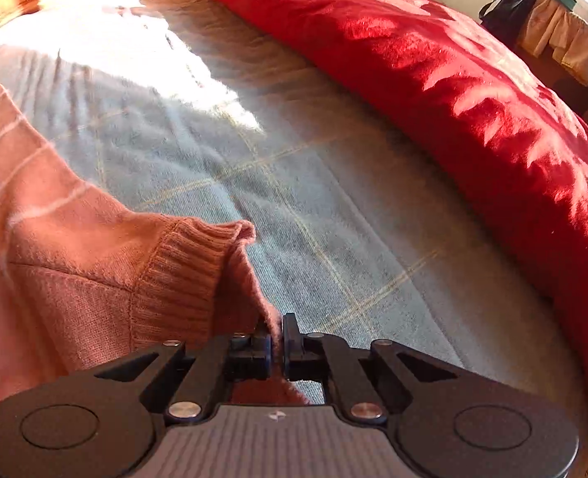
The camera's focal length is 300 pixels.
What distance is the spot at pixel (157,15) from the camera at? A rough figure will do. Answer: Approximately 47 centimeters
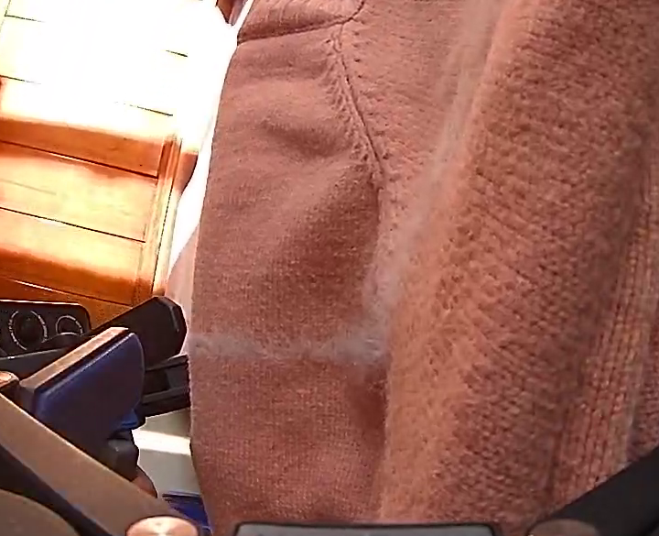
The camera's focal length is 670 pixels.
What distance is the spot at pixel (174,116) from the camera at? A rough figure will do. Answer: Approximately 127 centimeters
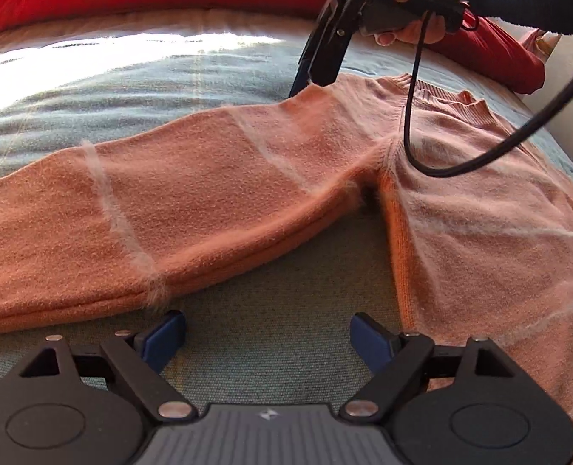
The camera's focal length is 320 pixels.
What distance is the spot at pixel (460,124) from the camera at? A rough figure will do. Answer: Approximately 33 centimeters
